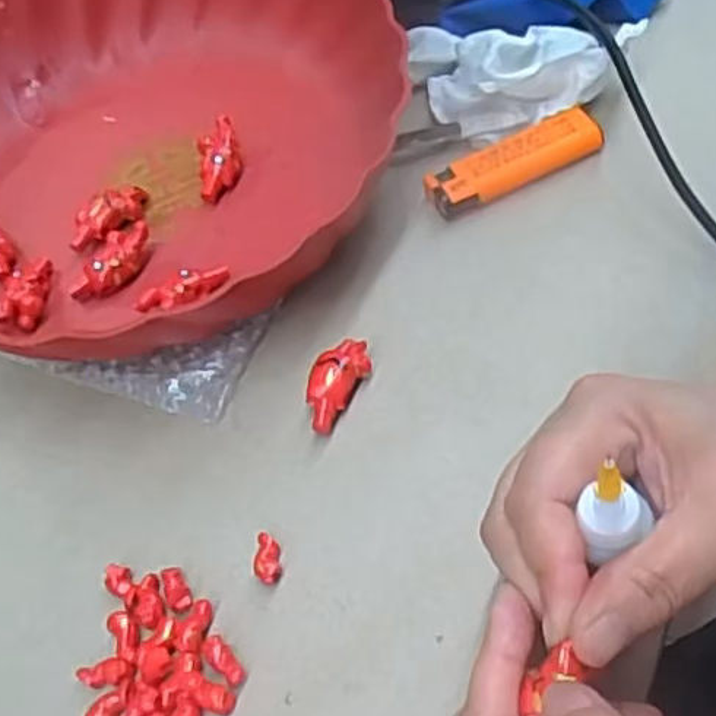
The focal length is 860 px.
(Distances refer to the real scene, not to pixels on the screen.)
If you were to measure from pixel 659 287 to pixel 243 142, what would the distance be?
21.0 centimetres

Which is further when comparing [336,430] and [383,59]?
[383,59]

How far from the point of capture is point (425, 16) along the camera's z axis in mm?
460

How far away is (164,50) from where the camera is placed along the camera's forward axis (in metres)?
0.47

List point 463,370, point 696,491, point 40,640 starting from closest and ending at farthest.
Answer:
point 696,491, point 40,640, point 463,370

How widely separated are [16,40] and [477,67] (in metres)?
0.24

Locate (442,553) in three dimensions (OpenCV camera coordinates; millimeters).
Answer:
(30, 68, 292)

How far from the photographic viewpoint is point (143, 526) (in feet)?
1.06

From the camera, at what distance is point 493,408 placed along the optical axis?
12.69 inches

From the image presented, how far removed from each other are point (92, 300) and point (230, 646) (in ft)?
0.57

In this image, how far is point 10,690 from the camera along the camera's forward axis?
29.2 centimetres

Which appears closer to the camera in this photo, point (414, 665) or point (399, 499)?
point (414, 665)

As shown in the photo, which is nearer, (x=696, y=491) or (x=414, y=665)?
(x=696, y=491)

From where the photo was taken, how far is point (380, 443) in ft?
1.05

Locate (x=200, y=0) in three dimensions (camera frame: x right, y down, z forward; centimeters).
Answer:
(-7.9, -18.3, 46.9)

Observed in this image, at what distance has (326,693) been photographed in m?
0.27

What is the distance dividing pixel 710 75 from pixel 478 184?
140mm

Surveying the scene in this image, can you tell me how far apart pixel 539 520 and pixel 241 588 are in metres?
0.12

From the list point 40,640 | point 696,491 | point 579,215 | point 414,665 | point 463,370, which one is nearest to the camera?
point 696,491

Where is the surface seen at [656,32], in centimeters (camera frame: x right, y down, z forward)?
(15.4, -16.5, 44.2)

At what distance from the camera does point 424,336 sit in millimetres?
347

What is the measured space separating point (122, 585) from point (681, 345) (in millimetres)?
228

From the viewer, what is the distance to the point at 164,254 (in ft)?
1.29
